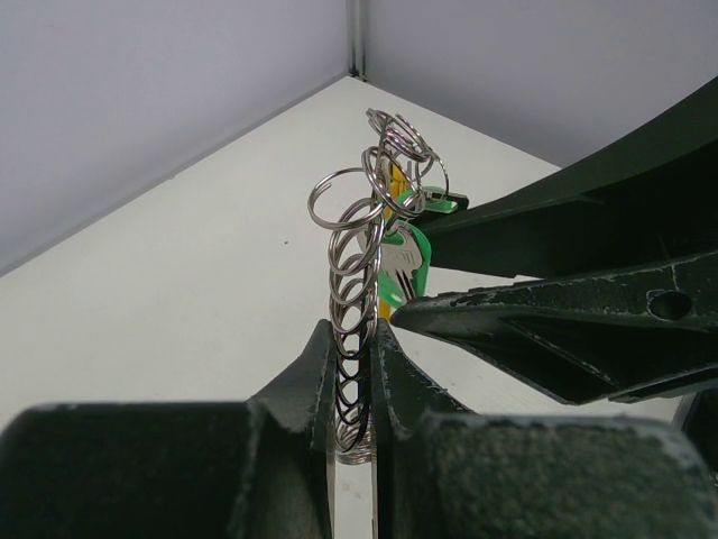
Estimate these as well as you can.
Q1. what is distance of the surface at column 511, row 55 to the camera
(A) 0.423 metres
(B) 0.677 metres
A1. B

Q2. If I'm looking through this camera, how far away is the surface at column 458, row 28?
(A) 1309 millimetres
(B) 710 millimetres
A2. B

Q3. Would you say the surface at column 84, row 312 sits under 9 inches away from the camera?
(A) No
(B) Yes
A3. A

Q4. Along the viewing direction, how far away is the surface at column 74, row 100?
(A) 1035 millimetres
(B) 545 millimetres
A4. B

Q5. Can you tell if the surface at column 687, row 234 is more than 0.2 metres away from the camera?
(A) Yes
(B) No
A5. B

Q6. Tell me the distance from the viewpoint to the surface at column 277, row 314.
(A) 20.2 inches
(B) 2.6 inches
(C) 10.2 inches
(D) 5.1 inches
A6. A

